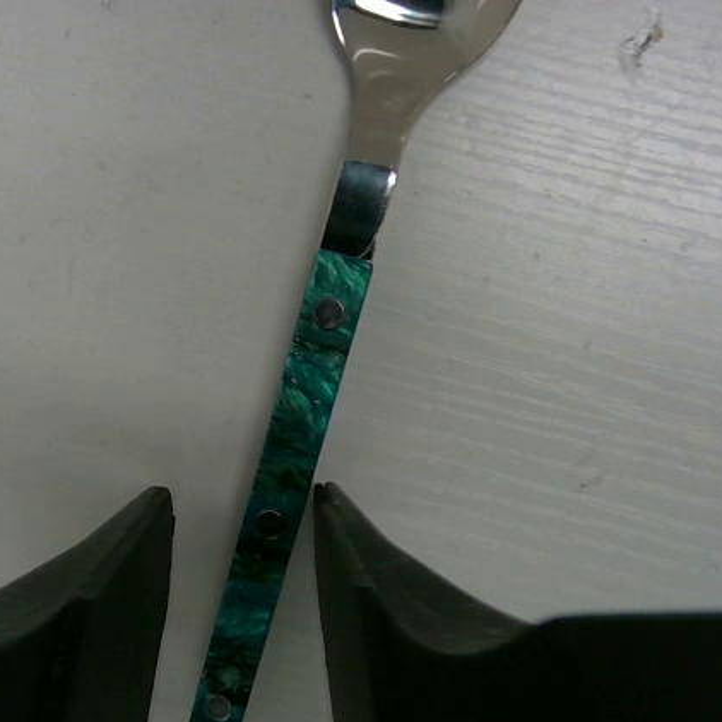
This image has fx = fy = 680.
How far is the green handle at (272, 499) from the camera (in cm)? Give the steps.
Actual span ≈ 1.2 cm
Endpoints: (252, 494), (303, 509)
Apparent span = √((303 − 252)² + (509 − 494)²) = 53 px
Depth = focal length × actual span / apparent span = 680 × 1.2 / 53 = 15.4 cm
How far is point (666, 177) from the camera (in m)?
0.137
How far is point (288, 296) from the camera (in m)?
0.150
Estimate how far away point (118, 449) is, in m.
0.160
